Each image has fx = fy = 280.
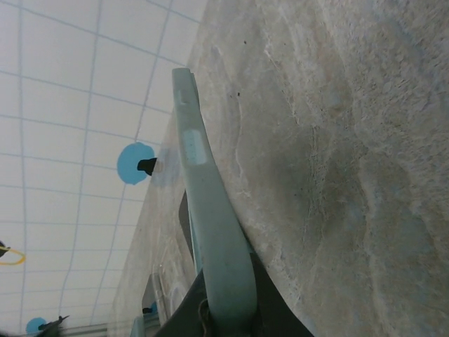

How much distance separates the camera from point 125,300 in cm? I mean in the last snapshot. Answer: 54.7 centimetres.
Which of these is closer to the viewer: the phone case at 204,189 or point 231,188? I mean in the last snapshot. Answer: The phone case at 204,189.
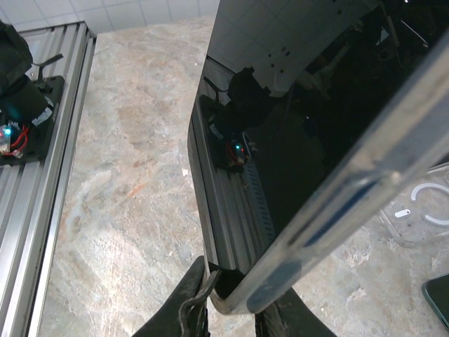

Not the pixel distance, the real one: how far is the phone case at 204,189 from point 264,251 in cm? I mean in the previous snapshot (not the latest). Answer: 10.8 centimetres.
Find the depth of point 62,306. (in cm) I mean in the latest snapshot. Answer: 28.6 centimetres.
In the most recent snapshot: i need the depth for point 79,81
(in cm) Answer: 52.5 centimetres.
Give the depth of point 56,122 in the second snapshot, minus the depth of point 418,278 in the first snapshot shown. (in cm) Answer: 35.3 centimetres.
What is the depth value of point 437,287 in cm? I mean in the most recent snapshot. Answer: 26.5 centimetres.
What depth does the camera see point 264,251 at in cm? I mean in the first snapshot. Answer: 17.7 centimetres.
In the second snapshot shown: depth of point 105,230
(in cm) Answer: 33.2 centimetres.
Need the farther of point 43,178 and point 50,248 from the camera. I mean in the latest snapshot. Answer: Point 43,178.
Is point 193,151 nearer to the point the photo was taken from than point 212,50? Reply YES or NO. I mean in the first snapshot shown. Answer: YES.
